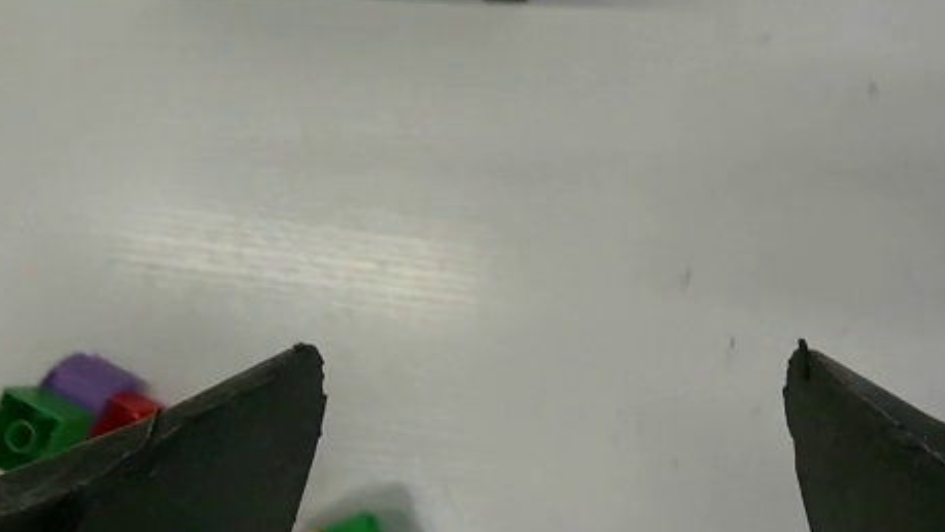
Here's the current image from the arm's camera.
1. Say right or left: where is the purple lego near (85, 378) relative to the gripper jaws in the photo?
left
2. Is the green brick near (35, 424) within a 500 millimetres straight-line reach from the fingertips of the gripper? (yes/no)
yes
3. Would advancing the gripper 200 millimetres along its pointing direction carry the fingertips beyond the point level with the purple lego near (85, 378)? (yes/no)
yes
